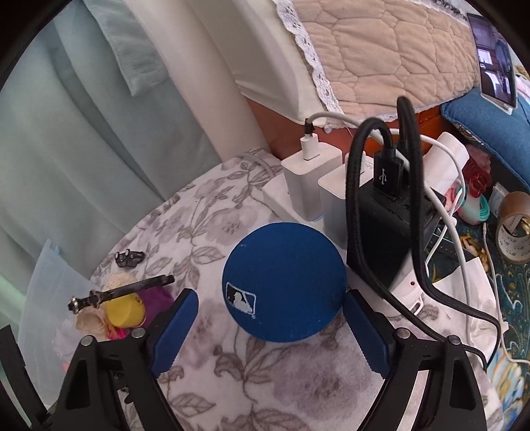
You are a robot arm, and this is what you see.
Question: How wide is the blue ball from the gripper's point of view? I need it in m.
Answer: The physical width of the blue ball comes out to 0.071 metres.

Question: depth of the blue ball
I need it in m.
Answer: In camera coordinates, the blue ball has a depth of 0.101 metres.

